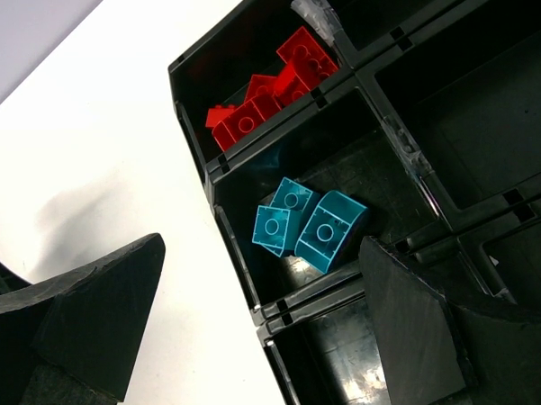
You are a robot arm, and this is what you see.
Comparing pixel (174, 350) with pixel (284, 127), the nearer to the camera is pixel (284, 127).
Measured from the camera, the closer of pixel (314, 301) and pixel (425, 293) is pixel (425, 293).
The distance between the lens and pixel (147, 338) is thirty-nine centimetres.
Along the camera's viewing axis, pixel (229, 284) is thirty-five centimetres out.
